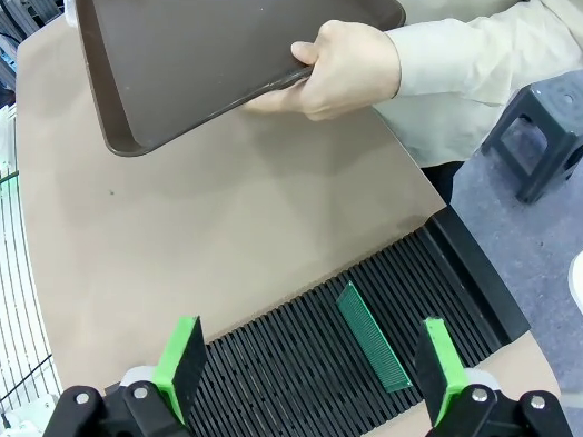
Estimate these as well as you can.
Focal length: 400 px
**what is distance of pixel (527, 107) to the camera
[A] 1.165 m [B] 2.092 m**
A

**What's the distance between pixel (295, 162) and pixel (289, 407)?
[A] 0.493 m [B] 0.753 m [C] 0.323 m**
C

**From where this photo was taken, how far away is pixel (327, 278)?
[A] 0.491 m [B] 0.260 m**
A

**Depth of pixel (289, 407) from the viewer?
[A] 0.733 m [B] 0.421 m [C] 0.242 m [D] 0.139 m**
B

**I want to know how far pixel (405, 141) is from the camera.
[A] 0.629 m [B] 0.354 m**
A

